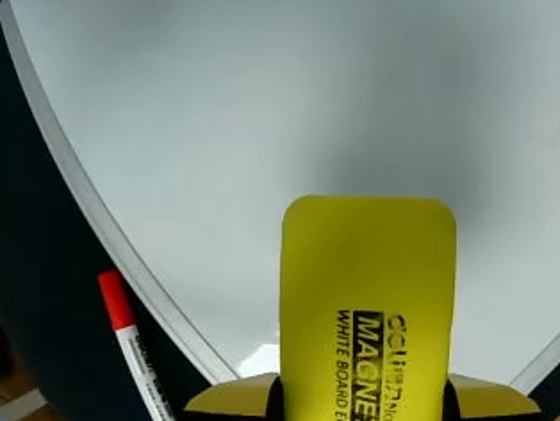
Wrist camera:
- Looking at this photo, what's the depth of the spot at (405, 298)? Tell me briefly.
- It's about 88 mm away.
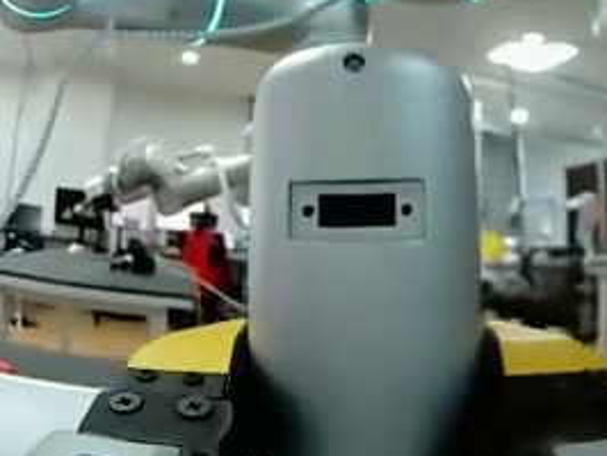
- Looking at this photo, what's the depth of the spot at (90, 103)? Tell me briefly.
- It's about 4457 mm away.
